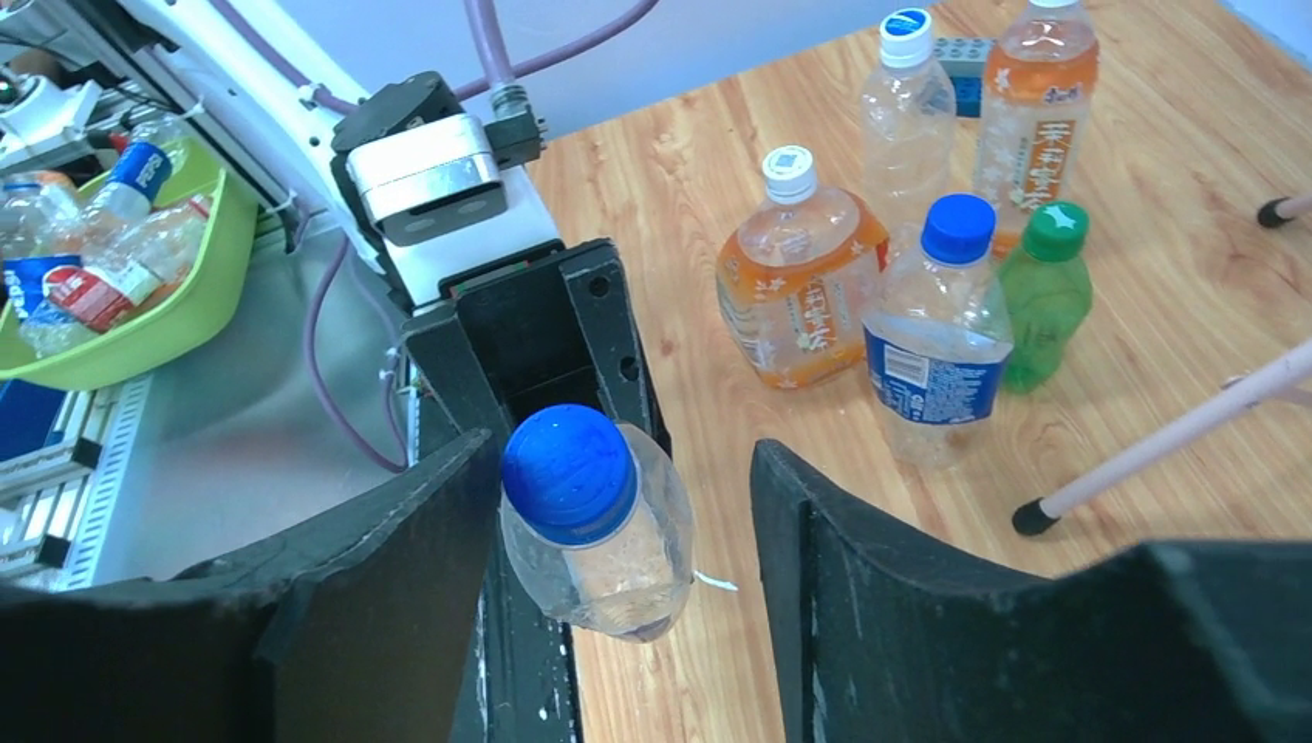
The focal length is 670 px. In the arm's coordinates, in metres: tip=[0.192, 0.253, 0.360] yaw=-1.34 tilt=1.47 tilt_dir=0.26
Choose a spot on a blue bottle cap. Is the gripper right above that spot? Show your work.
Blue bottle cap: pixel (567, 469)
Going straight down, the gripper lands at: (627, 455)
Error right in the picture ~ -0.013 m
Error up in the picture ~ -0.004 m
Picture right, in the arm's axes = (cos(yaw), sin(yaw)) = (cos(-1.34), sin(-1.34)) = (0.229, -0.973)
Picture up, in the arm's axes = (-sin(yaw), cos(yaw)) = (0.973, 0.229)
Move = error right * picture right + error up * picture up = -0.013 * (0.229, -0.973) + (-0.004) * (0.973, 0.229) = (-0.007, 0.012) m
Target = tip + move = (0.192, 0.253) + (-0.007, 0.012) = (0.185, 0.265) m
Distance to move = sqrt((-0.007)**2 + 0.012**2) = 0.014 m
Lined up (within 0.02 m)? 0.014 < 0.02, so yes
